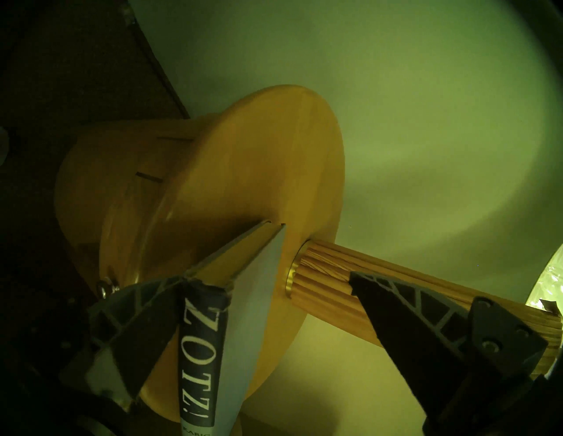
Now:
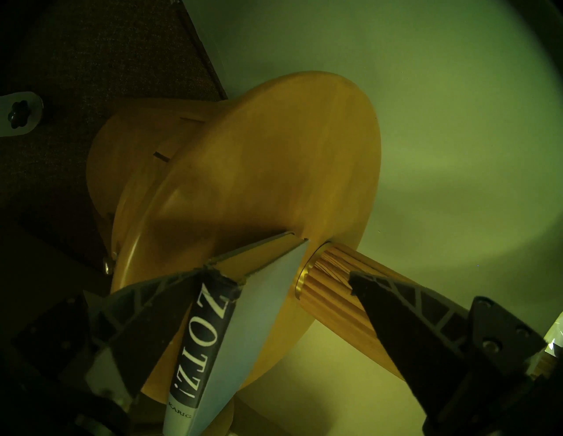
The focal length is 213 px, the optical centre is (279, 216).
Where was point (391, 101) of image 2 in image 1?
[347, 104]
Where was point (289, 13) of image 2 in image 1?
[244, 28]
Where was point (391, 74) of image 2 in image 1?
[345, 79]
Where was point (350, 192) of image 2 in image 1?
[321, 191]
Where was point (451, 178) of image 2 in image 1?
[409, 167]
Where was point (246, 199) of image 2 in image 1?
[235, 206]
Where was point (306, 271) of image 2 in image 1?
[293, 270]
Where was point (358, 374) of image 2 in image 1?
[354, 366]
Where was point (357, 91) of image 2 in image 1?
[318, 99]
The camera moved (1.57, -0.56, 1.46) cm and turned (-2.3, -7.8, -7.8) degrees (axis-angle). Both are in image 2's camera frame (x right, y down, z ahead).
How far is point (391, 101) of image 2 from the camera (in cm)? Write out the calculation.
Same point in image 1: (347, 104)
Lens distortion: too large to triangulate
Estimated depth ≈ 39.4 cm
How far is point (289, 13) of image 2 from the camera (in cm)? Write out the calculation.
Same point in image 1: (244, 28)
Lens distortion: too large to triangulate
Estimated depth ≈ 37.1 cm
